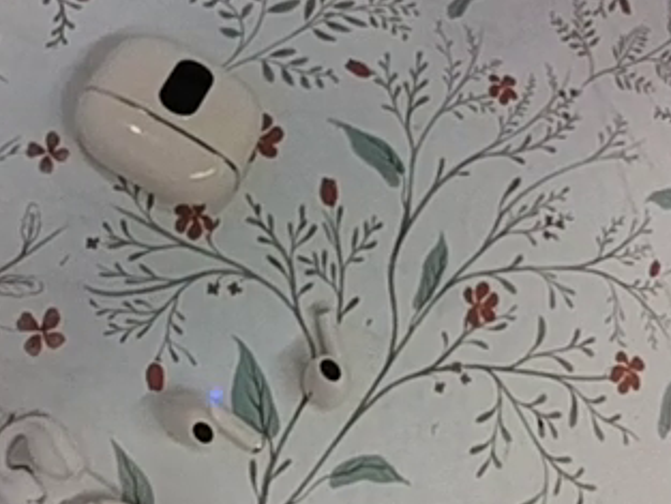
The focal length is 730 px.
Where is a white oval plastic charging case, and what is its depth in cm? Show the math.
Pixel: (168, 123)
Opposite edges: (86, 80), (249, 162)
Size in the image = √((249 − 86)² + (162 − 80)²) = 182 px
Physical size ≈ 5.4 cm
Distance from the camera = focal length × physical size / size in the image = 730 × 5.4 / 182 = 21.7 cm
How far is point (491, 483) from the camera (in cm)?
23.7
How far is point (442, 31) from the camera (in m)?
0.275
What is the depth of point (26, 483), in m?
0.181
